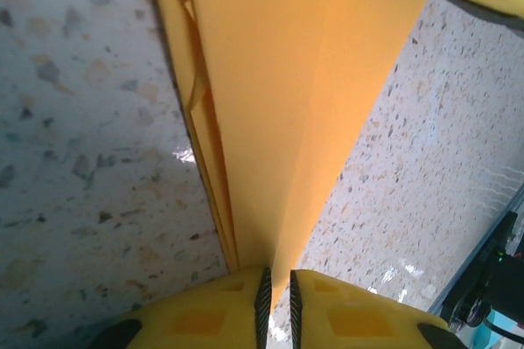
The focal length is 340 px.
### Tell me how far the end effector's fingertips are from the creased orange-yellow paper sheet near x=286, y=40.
approximately 6.3 cm

